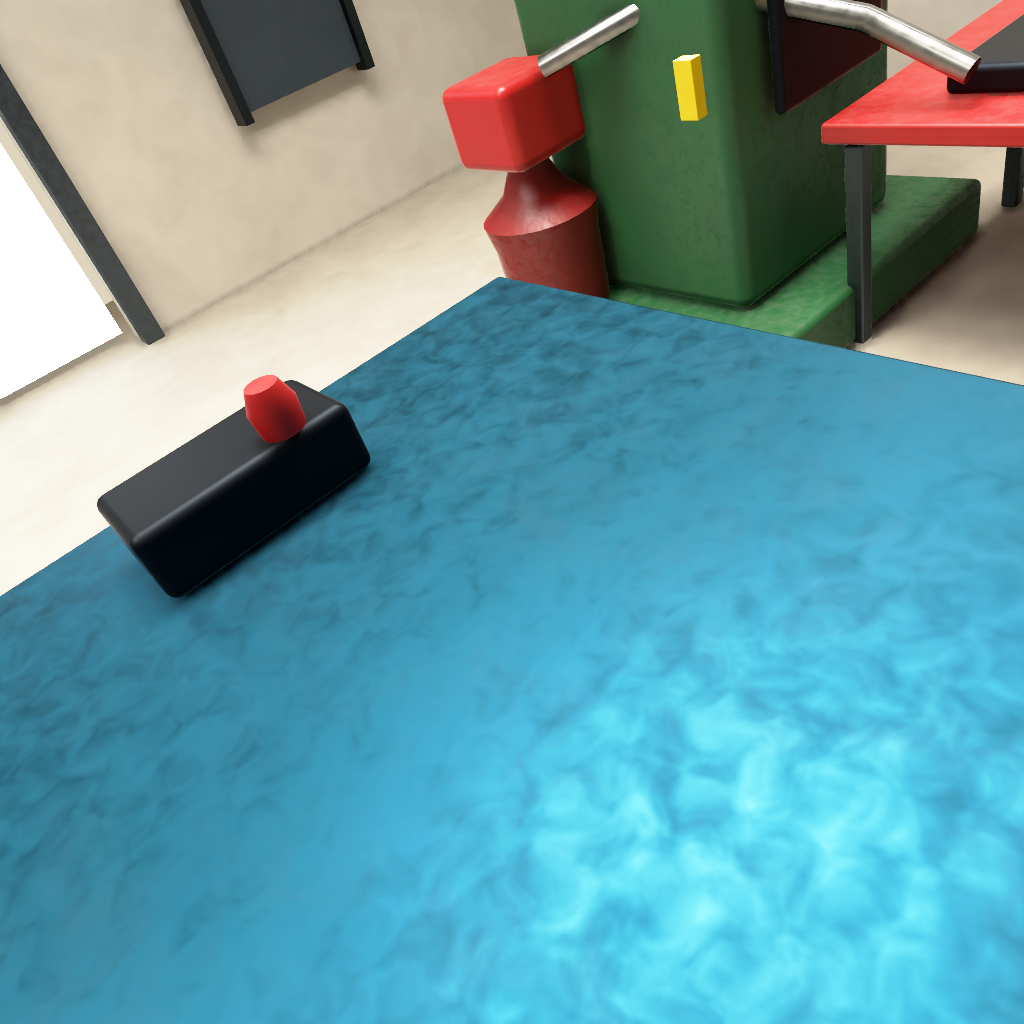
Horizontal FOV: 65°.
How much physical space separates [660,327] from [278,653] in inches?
36.79

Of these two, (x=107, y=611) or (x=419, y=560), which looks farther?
(x=107, y=611)

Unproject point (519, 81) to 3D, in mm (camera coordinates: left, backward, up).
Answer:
(-24, -2588, 1376)

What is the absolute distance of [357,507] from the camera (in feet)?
4.571

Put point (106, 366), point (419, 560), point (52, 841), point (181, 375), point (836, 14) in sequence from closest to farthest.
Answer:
point (52, 841) → point (419, 560) → point (836, 14) → point (181, 375) → point (106, 366)

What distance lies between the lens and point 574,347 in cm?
160.9

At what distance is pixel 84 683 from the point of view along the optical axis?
4.059ft

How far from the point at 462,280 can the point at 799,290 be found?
200.7 centimetres

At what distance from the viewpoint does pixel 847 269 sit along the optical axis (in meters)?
2.694

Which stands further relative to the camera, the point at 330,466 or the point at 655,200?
the point at 655,200

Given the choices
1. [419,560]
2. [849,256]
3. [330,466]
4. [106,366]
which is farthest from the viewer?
[106,366]

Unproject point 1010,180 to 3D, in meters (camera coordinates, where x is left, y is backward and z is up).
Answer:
(-1.970, -3.198, 1.310)

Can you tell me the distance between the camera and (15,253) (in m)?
4.559

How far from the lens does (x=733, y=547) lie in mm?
1073

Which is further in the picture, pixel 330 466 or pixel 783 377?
pixel 330 466

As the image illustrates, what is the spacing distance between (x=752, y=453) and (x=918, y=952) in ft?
2.313

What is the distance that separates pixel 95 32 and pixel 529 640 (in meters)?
4.747

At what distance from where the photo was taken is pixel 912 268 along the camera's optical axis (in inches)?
115.20

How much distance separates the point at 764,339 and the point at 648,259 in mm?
1650

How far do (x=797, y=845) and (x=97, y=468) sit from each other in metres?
3.788

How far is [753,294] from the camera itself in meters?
2.747

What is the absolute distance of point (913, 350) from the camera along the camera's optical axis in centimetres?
272.0

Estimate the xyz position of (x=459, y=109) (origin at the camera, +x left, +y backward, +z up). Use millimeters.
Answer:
(177, -2736, 1361)
